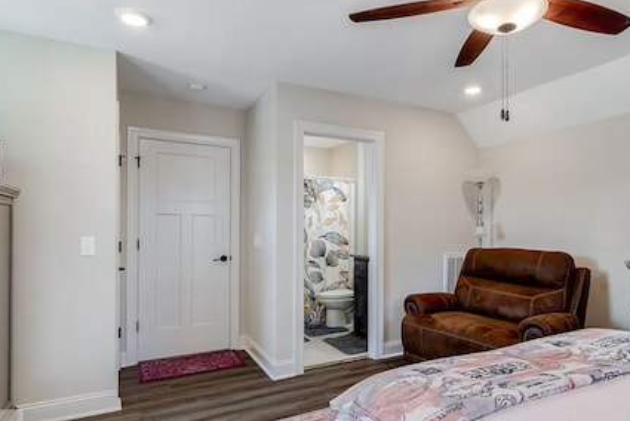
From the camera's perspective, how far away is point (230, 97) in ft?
13.0

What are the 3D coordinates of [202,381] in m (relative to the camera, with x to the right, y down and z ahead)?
(-0.90, 1.40, 3.39)

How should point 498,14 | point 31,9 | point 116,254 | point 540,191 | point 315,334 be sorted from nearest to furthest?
point 498,14
point 31,9
point 116,254
point 540,191
point 315,334

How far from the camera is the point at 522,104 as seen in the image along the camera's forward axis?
361cm

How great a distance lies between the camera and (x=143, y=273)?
3963mm

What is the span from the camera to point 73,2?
2.43 m

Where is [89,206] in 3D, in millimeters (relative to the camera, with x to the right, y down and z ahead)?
(-1498, -16, 2955)

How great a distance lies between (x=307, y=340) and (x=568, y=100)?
350 centimetres

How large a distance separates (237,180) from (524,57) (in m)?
2.85

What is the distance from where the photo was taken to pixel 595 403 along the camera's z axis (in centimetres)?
110

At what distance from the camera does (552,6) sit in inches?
67.8

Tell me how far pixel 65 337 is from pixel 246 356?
5.27 feet

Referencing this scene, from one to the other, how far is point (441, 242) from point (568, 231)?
1201 millimetres

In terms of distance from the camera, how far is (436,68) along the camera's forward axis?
10.1ft

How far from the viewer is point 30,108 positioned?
2.86 m

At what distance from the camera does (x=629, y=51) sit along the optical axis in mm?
2617

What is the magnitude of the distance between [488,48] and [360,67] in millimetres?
926

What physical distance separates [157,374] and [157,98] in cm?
249

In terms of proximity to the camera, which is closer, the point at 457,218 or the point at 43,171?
the point at 43,171

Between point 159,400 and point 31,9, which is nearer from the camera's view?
point 31,9

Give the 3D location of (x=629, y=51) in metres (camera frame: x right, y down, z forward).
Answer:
(2.19, -1.11, 2.62)

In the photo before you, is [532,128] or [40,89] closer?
[40,89]

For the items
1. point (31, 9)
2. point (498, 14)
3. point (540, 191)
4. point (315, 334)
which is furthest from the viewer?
point (315, 334)
